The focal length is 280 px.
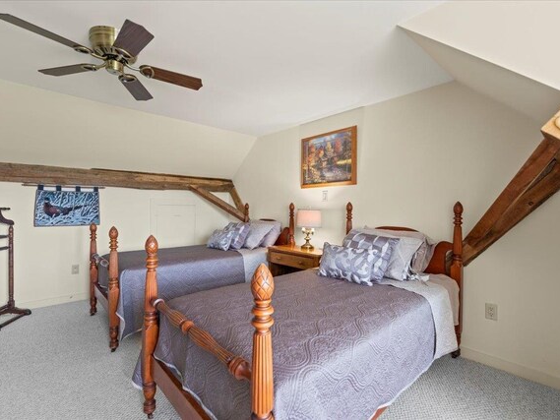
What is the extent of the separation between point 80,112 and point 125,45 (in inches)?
74.1

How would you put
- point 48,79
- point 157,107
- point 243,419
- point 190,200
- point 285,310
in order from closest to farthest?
point 243,419 → point 285,310 → point 48,79 → point 157,107 → point 190,200

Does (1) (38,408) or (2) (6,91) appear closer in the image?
(1) (38,408)

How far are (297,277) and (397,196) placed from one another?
1.32 metres

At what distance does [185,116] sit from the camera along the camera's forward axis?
3430 mm

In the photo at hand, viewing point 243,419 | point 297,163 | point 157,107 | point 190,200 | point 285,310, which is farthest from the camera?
point 190,200

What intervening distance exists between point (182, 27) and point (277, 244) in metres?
2.85

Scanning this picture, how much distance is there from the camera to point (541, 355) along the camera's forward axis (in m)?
1.97

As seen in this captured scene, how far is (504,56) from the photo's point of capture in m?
1.30

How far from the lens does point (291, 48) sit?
1930 millimetres

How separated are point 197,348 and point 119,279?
5.17ft

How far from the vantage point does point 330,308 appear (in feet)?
5.17

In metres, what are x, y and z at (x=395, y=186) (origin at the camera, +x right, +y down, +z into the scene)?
(1.14, -0.23, 2.78)

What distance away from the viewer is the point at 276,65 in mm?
2158

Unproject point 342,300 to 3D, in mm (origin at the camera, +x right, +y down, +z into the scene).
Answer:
(383, 550, 1709)

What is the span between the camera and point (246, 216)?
4693mm

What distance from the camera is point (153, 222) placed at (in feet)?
14.4

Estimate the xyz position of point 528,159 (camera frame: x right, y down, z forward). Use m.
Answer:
(1.54, -0.31, 1.73)

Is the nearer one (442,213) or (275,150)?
(442,213)

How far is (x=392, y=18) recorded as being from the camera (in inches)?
62.6

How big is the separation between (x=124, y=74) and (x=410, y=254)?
2.44m

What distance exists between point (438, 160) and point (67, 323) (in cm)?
403

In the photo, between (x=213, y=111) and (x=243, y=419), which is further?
(x=213, y=111)
